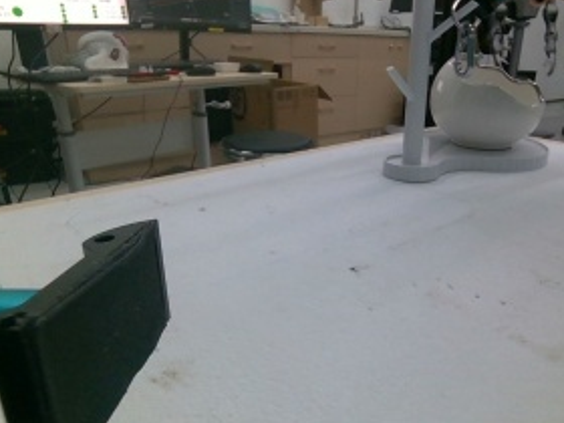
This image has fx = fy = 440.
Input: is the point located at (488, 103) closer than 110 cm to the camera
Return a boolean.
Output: True
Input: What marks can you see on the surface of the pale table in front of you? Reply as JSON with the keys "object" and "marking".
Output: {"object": "table", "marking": "small dark specks and faint brownish smudges"}
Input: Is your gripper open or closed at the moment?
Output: Can't tell; only one side shows.
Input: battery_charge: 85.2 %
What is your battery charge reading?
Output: My battery charge is at 85.2 %.
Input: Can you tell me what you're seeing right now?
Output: I see a pale tabletop with a grey stand and a rounded, shiny white object on it, a black gripper part close to the camera, and a room with desks, monitors, a stool and a cardboard box behind.
